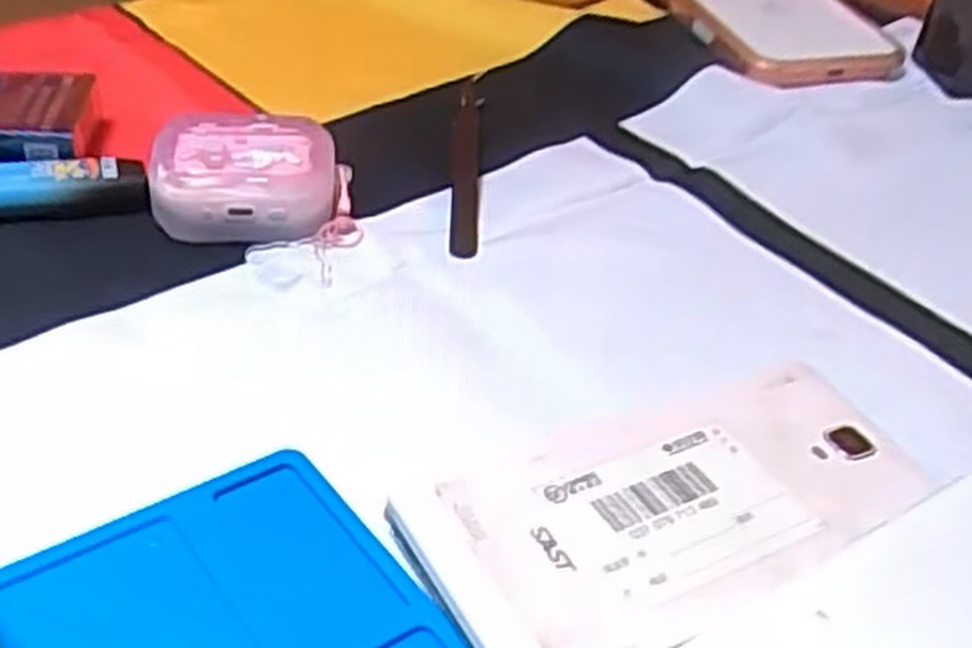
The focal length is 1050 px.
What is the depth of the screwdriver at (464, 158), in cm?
41.2
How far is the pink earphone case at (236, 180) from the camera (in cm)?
37.3
